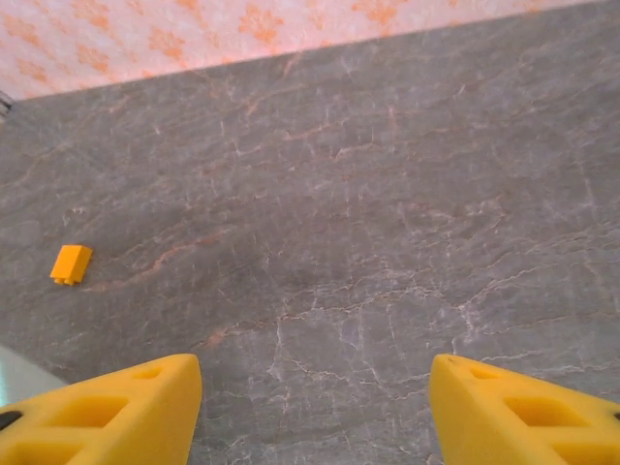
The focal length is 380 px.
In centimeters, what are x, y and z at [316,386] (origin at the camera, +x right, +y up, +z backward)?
(0.2, -11.9, -28.7)

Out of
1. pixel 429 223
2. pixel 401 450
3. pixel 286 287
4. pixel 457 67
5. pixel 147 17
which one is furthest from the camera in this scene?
pixel 147 17

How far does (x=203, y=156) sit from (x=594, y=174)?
14.71 inches

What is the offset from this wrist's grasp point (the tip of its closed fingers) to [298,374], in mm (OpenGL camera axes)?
(-12, -78, -202)

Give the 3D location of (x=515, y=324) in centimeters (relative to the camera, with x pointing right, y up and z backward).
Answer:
(13.9, -6.5, -25.8)

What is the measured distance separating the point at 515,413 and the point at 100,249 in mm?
459

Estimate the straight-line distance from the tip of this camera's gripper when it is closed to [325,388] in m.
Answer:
0.209

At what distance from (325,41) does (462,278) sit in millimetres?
318

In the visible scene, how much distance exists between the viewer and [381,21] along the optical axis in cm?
40.7

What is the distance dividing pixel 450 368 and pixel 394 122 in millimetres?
316

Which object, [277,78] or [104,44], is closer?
[277,78]

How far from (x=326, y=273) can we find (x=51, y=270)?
34.5 cm

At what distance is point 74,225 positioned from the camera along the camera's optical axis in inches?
18.31

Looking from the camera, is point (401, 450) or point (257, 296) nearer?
point (401, 450)

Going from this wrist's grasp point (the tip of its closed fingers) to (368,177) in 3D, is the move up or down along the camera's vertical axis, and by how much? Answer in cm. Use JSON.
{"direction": "up", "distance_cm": 8.3}

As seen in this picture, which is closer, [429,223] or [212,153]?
[429,223]

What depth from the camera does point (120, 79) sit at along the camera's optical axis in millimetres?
570

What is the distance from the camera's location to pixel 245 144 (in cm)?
42.1

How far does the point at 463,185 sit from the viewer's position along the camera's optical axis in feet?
1.028

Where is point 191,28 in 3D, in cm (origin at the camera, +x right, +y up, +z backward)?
(-15.2, 24.9, -46.6)

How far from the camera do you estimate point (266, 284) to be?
338 millimetres

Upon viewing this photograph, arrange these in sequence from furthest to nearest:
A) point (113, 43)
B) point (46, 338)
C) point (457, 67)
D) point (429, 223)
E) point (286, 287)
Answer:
1. point (113, 43)
2. point (46, 338)
3. point (457, 67)
4. point (286, 287)
5. point (429, 223)

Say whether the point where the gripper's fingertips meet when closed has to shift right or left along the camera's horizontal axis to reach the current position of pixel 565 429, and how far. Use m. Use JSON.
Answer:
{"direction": "right", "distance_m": 0.039}

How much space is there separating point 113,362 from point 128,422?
0.352 metres

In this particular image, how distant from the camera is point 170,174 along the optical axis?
44.3cm

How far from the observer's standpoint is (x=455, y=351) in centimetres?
26.4

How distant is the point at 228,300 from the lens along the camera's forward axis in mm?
344
